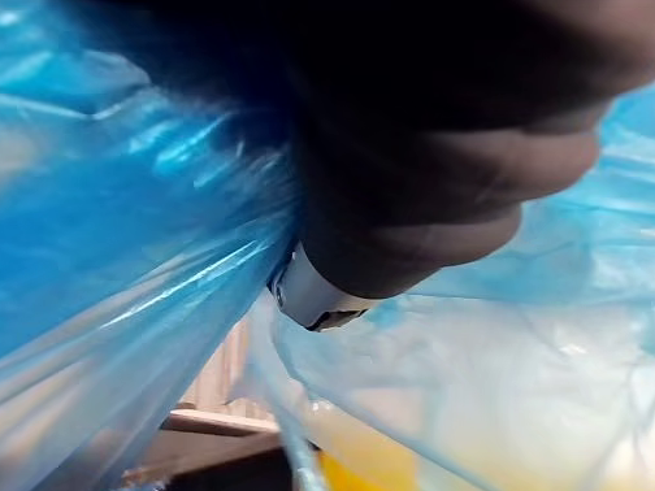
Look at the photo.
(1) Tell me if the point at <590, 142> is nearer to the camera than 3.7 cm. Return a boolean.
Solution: False
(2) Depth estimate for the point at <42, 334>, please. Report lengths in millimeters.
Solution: 102 mm
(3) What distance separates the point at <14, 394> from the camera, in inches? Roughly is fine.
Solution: 4 in
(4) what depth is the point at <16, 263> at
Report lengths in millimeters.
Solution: 96 mm
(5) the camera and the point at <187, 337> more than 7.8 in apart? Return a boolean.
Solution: False
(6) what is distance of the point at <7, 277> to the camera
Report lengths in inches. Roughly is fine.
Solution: 4 in
